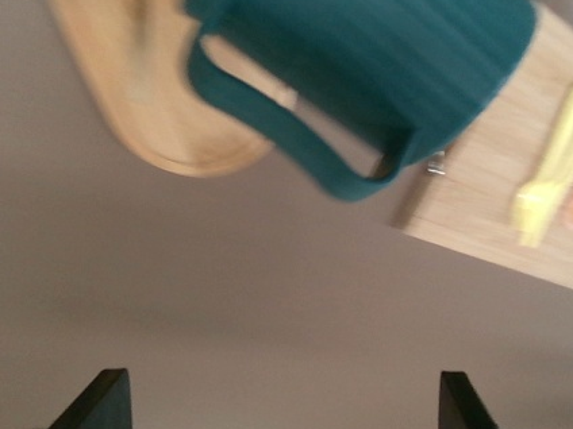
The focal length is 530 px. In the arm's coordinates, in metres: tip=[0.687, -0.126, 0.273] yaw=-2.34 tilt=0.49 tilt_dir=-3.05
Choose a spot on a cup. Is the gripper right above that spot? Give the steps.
Cup: pixel (381, 10)
Where the gripper would land: (170, 161)
Offset right in the picture ≈ 0.039 m
Offset up in the picture ≈ 0.113 m
Picture right, in the arm's axes = (cos(yaw), sin(yaw)) = (cos(-2.34), sin(-2.34)) = (-0.696, -0.718)
Picture up, in the arm's axes = (-sin(yaw), cos(yaw)) = (0.718, -0.696)
Move = offset right × picture right + offset up × picture up = 0.039 × (-0.696, -0.718) + 0.113 × (0.718, -0.696) = (0.054, -0.107) m
Goal = tip + move = (0.687, -0.126) + (0.054, -0.107) = (0.741, -0.233) m
Distance to move = √(0.054² + (-0.107)²) = 0.120 m
Lined up (within 0.02 m)? 0.120 ≥ 0.02, so no
